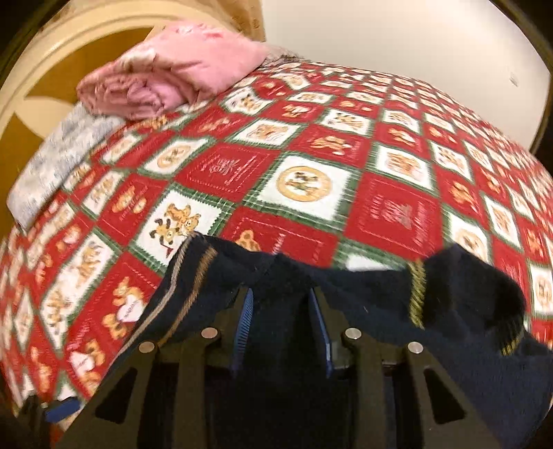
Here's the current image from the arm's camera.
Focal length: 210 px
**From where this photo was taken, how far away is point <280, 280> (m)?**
0.120 m.

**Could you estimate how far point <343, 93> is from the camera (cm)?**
38.8 cm.

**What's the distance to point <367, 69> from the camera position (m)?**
0.657 m.

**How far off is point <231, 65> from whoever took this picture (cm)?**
42.4 cm.

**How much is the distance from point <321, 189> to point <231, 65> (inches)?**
20.1 in.

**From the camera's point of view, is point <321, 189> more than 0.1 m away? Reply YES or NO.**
YES.

